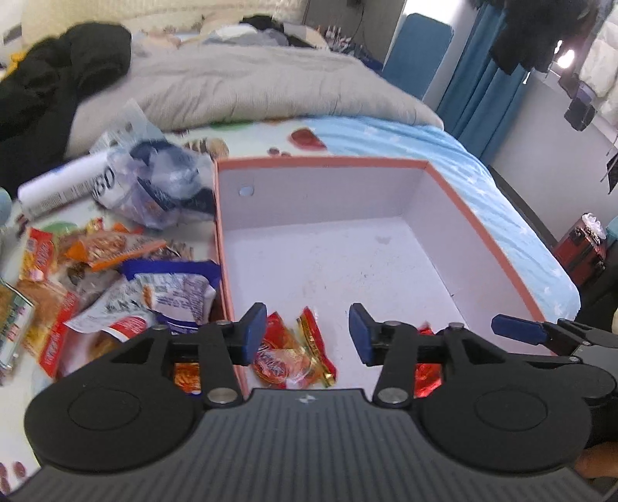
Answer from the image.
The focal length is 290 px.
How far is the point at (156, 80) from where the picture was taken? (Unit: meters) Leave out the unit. 0.491
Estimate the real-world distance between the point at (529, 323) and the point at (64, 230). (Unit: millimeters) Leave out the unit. 576
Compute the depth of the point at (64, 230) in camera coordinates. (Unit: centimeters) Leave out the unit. 32.0
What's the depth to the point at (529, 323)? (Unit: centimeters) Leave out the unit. 18.2
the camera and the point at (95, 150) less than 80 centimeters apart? yes
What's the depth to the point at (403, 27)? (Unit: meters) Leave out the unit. 1.288
